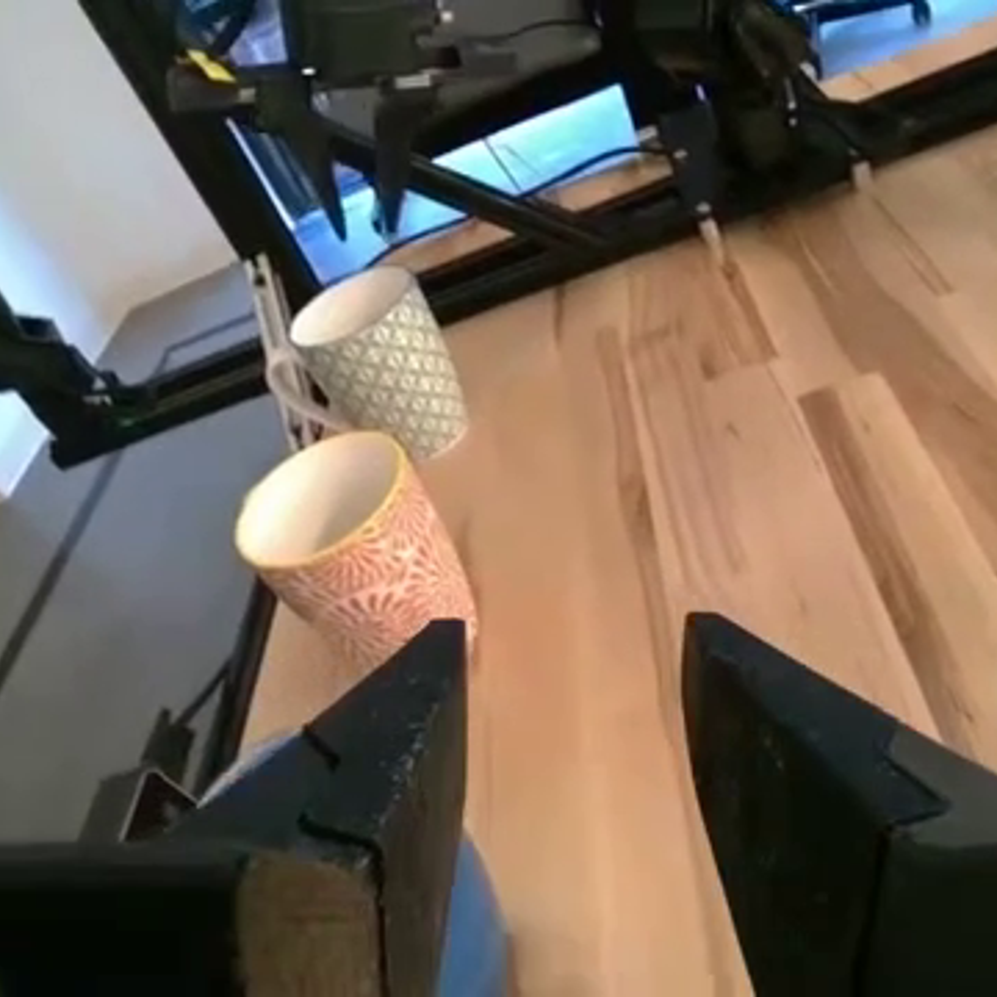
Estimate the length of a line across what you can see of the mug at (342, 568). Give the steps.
Physical span ≈ 7.8 cm
Opposite edges: (284, 600), (439, 515)
Span in the image = √((439 - 284)² + (600 - 515)²) = 177 px
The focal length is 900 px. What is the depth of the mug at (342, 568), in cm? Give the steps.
Distance = focal length · physical span / span in the image = 900 · 7.8 / 177 = 39.7 cm
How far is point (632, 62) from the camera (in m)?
0.904
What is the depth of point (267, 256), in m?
0.673
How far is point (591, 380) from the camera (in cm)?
57.2
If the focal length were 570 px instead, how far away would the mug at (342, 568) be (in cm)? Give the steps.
Distance = focal length · physical span / span in the image = 570 · 7.8 / 177 = 25.1 cm
